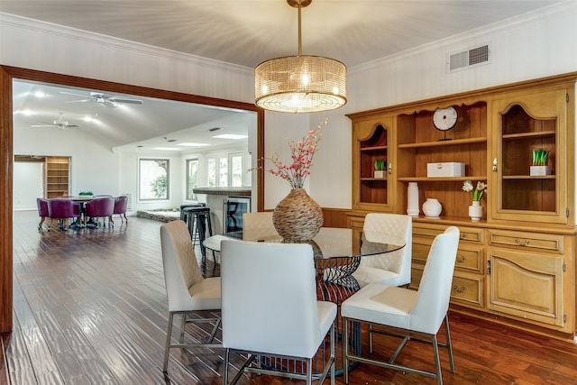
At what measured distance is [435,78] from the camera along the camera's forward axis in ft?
12.1

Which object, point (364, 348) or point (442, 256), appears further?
point (364, 348)

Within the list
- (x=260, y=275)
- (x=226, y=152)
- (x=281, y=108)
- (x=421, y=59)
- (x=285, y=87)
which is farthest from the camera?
(x=226, y=152)

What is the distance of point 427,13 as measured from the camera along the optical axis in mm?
2973

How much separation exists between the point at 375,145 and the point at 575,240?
2119mm

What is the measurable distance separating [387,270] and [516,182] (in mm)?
1420

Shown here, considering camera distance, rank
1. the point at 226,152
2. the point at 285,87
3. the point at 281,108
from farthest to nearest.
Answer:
the point at 226,152
the point at 281,108
the point at 285,87

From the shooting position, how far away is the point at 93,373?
7.50ft

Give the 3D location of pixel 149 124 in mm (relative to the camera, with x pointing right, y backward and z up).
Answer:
(-3177, -8297, 1542)

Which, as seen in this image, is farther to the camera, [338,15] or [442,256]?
[338,15]

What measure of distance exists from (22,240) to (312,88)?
7726 millimetres

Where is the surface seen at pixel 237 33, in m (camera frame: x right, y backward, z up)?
(-0.47, -3.34, 1.46)

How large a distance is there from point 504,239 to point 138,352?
2966 mm

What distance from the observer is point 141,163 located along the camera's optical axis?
13.1 meters

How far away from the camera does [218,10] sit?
2873 mm

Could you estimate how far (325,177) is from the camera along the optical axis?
4.81m

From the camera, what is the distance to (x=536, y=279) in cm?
283

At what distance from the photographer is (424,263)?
355 cm

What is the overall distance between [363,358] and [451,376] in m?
0.53

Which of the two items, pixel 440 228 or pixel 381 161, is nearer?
pixel 440 228

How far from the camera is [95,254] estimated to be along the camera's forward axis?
6.09 meters

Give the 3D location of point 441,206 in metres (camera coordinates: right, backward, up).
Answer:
(1.58, -3.75, -0.15)

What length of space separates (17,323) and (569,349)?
436cm
